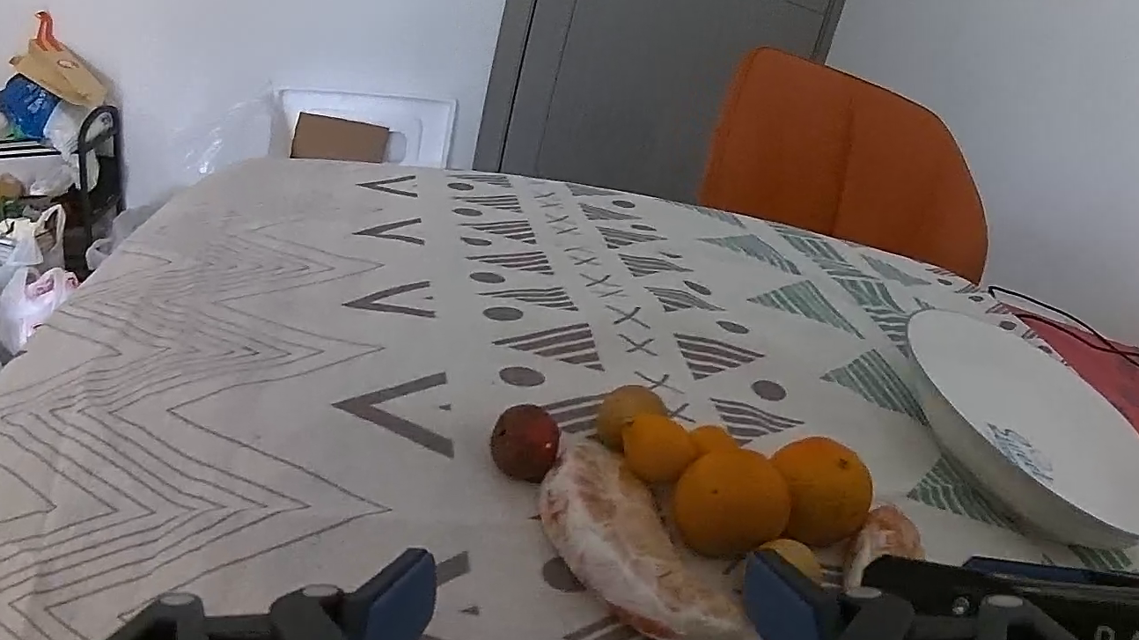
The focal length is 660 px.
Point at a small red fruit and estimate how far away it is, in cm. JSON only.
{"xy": [524, 442], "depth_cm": 21.8}
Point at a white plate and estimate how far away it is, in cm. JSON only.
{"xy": [1062, 458], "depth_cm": 33.6}
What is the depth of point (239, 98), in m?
1.359
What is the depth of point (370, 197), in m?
0.399
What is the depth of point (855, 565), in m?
0.215
